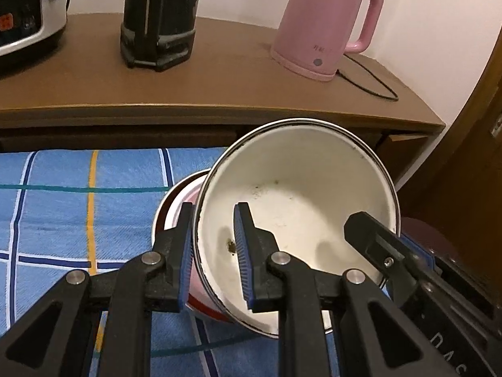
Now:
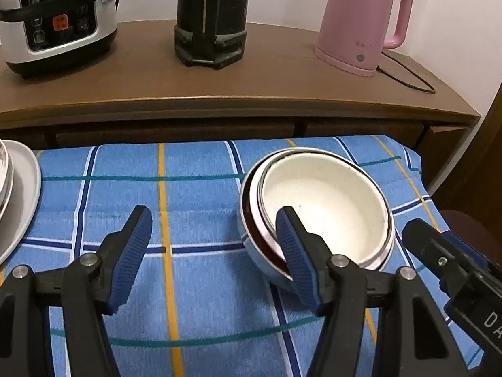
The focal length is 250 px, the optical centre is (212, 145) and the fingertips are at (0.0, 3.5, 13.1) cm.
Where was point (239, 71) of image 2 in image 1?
[184, 73]
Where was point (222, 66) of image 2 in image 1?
[165, 68]
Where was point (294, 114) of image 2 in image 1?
[236, 122]
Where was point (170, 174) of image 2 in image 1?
[101, 185]
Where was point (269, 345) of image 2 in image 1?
[190, 363]
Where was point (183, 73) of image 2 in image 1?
[125, 75]
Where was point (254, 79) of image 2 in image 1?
[199, 82]
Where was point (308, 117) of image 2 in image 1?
[251, 125]
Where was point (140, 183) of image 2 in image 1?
[71, 194]
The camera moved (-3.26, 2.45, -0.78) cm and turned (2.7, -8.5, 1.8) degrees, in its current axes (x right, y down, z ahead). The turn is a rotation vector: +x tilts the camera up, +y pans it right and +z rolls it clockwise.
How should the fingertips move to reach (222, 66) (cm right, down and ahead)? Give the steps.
In image 1: (165, 68)
Lens distortion: too large to triangulate
Depth by eye: about 34.5 cm
Right of the camera: about 1.5 cm
Down from the camera: about -11.4 cm
Offset = (right, down, depth) - fingertips = (1.5, -11.4, 34.5) - (0.0, 3.5, 13.1) = (1.5, -14.9, 21.4) cm
If I closed now, would that point be between the fingertips? no
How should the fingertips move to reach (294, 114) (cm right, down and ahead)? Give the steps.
In image 1: (236, 122)
Lens distortion: too large to triangulate
Depth by eye: about 31.4 cm
Right of the camera: about 10.8 cm
Down from the camera: about -4.0 cm
Offset = (right, down, depth) - fingertips = (10.8, -4.0, 31.4) - (0.0, 3.5, 13.1) = (10.8, -7.5, 18.3) cm
If I closed now, would that point be between the fingertips? no
